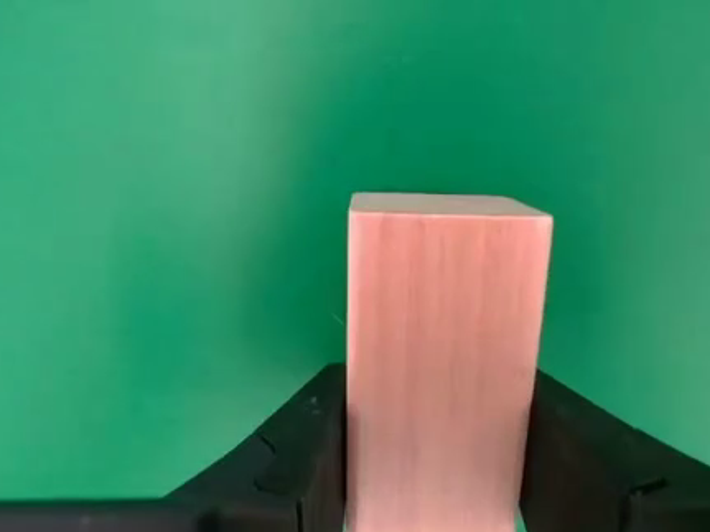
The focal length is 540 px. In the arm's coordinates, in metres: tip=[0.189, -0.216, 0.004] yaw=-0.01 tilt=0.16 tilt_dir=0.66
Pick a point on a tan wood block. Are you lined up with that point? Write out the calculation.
Tan wood block: pixel (443, 374)
Going straight down, the gripper lands at: (422, 391)
Offset right in the image: about -0.003 m
Offset up in the image: about 0.015 m
Image right, in the arm's axes = (cos(yaw), sin(yaw)) = (cos(-0.01), sin(-0.01)) = (1.000, -0.010)
Image up, in the arm's axes = (-sin(yaw), cos(yaw)) = (0.010, 1.000)
Move = offset right * image right + offset up * image up = -0.003 * (1.000, -0.010) + 0.015 * (0.010, 1.000) = (-0.003, 0.015) m
New position = tip + move = (0.189, -0.216) + (-0.003, 0.015) = (0.186, -0.201) m
Length of the move = sqrt((-0.003)^2 + 0.015^2) = 0.015 m
Lined up (within 0.02 m)? 0.015 < 0.02, so yes
